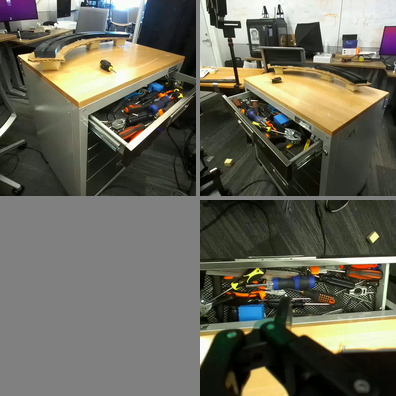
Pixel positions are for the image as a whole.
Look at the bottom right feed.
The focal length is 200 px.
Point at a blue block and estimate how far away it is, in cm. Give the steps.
Position in the image: (251, 312)
Opposite edges: (238, 313), (264, 311)
Size in pixels = √((264 − 238)² + (313 − 311)²) = 26 px
Physical size ≈ 7.1 cm
Distance from the camera = focal length × physical size / size in pixels = 200 × 7.1 / 26 = 54.6 cm
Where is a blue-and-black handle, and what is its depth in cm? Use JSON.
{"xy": [294, 282], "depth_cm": 57.4}
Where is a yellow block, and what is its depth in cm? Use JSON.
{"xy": [372, 237], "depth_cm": 157.3}
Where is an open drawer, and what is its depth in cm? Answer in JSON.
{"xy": [217, 264], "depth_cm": 50.8}
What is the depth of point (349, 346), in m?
0.587
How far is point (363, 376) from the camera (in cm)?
7.0
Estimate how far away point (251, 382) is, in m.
0.570
